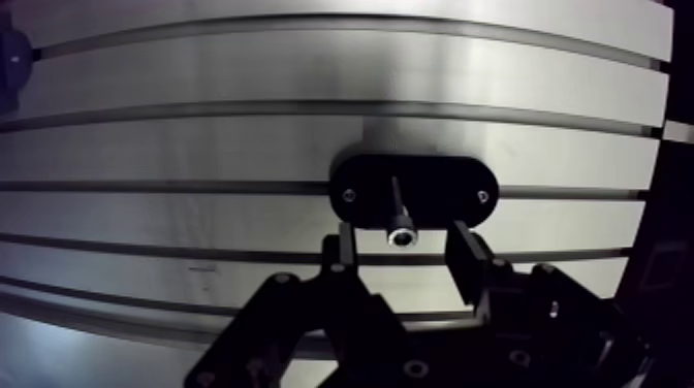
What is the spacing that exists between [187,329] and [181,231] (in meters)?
0.092

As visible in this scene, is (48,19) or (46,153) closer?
(48,19)

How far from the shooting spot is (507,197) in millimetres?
243

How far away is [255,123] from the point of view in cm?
22.8

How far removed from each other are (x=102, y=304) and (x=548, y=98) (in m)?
0.374

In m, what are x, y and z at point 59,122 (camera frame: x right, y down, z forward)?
(-0.197, -0.055, 0.234)

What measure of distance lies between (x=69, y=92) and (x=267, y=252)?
0.180 meters

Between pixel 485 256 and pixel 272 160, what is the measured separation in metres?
0.140

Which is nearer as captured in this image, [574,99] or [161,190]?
[574,99]

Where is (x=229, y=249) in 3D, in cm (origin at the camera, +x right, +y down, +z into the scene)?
(-6.9, 3.5, 26.2)

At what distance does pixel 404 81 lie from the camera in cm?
21.5

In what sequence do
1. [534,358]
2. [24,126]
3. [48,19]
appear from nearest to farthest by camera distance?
[534,358]
[48,19]
[24,126]

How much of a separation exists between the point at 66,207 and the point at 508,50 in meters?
0.325

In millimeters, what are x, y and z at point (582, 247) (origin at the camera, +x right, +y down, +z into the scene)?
(188, 37, 253)

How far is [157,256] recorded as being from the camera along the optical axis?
0.875ft

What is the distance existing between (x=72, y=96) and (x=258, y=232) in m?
0.161

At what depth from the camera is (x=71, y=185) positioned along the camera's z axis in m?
0.251

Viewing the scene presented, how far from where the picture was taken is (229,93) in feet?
0.723

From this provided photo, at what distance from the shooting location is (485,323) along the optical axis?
0.106 meters

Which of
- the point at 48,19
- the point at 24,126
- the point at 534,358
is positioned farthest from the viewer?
the point at 24,126

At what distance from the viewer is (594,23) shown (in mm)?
193

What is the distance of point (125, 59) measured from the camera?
21.3 centimetres

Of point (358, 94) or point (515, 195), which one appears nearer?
point (358, 94)
